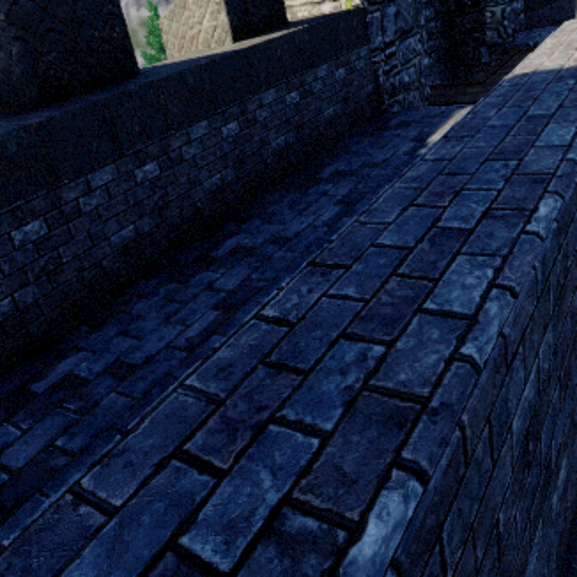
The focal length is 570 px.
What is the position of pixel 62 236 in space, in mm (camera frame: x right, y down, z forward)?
(-1879, -443, 4567)

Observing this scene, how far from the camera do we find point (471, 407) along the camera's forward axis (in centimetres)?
175

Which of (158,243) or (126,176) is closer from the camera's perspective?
(126,176)

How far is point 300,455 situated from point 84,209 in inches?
146

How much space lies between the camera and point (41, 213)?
438cm

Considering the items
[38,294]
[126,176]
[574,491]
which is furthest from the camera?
[126,176]

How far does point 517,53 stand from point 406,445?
14.3 metres

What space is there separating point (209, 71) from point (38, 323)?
3080 mm

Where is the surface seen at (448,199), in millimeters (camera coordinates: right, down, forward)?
(833, -481, 3002)

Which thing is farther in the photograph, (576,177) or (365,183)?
(365,183)

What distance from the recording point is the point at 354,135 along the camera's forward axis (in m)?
8.30

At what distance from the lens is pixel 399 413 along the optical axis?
1719 millimetres

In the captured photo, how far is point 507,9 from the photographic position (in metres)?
14.4

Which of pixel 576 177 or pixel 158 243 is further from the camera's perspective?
pixel 158 243

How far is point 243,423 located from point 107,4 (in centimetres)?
504

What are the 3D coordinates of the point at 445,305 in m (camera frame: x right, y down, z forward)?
(0.57, 0.05, 2.16)

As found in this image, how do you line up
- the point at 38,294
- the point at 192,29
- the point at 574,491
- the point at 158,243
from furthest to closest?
the point at 192,29 → the point at 158,243 → the point at 38,294 → the point at 574,491

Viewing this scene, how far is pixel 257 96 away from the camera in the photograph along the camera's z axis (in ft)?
21.2

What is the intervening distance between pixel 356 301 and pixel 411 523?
0.99 meters

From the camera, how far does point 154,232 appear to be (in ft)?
17.7

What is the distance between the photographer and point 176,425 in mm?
1847

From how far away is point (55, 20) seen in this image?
16.0ft

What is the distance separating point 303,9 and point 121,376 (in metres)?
7.32
